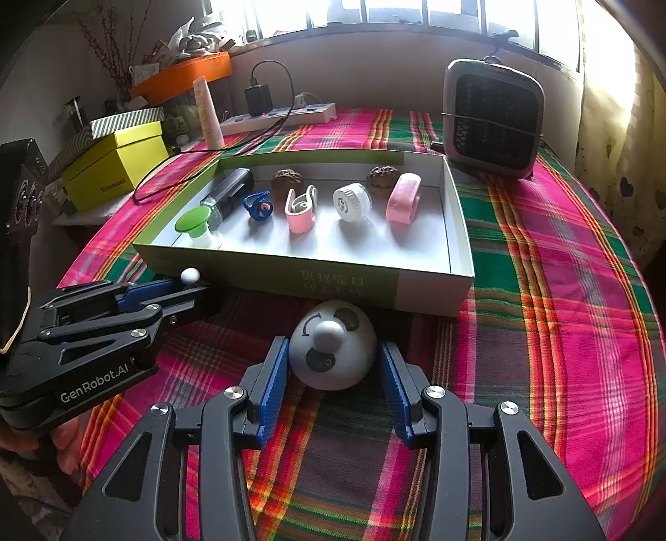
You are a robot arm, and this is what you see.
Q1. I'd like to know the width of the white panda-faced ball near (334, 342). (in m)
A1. 0.041 m, roughly.

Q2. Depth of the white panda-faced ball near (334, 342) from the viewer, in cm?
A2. The white panda-faced ball near (334, 342) sits about 10.8 cm away.

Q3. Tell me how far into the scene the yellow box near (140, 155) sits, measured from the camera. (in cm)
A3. It's roughly 36.0 cm from the lens.

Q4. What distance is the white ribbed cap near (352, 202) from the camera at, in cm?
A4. The camera is 17.7 cm from the white ribbed cap near (352, 202).

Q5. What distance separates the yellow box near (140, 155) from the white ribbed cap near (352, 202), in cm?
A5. 47.8 cm

